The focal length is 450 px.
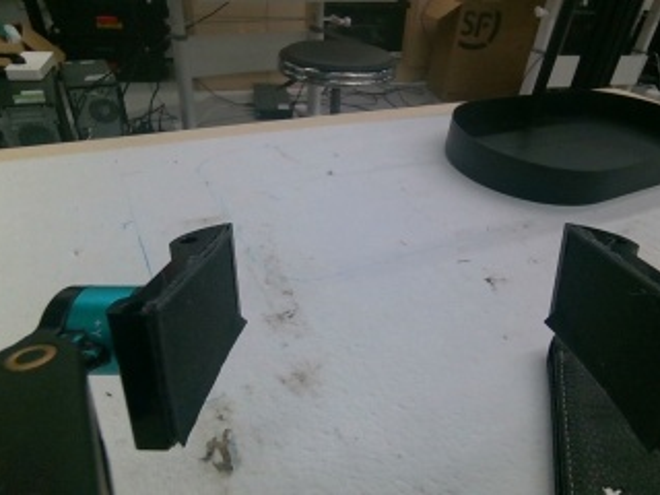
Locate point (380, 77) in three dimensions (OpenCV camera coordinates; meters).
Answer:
(0.132, -0.440, 1.149)

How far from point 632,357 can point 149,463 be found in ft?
0.515

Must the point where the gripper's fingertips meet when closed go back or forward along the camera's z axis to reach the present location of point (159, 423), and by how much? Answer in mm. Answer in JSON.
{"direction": "back", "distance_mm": 40}

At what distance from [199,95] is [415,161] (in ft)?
7.418

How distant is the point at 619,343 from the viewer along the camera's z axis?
7.9 cm

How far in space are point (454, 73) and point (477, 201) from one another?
2466mm

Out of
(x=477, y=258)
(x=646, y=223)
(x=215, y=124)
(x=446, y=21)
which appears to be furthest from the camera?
(x=446, y=21)

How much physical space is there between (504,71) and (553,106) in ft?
7.703

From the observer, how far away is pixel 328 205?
1.029 feet

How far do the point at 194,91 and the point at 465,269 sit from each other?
2.437 metres

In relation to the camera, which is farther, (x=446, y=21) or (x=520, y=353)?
(x=446, y=21)

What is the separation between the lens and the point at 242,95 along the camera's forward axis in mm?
2415

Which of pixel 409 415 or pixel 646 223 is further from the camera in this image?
pixel 646 223

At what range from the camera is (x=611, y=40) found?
138.5 centimetres

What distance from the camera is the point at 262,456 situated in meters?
0.166

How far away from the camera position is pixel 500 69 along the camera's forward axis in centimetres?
251.5

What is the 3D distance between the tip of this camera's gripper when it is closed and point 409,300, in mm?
130

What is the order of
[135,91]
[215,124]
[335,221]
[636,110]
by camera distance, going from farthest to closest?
1. [135,91]
2. [215,124]
3. [636,110]
4. [335,221]

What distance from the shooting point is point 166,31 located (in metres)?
2.374

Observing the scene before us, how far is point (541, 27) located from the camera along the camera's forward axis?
2298 mm

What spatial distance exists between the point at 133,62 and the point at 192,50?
961 mm

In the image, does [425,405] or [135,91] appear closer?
[425,405]

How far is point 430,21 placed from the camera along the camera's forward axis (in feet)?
8.629

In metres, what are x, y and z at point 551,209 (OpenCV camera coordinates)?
(0.167, -0.029, 0.327)

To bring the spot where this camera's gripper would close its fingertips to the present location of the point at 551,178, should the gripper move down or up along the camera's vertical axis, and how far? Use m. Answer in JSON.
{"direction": "up", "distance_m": 0.058}

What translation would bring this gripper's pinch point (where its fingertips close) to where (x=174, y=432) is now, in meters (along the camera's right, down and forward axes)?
(-0.042, 0.022, -0.039)

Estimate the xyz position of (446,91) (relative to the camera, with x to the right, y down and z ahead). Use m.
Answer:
(0.684, -0.911, 2.580)
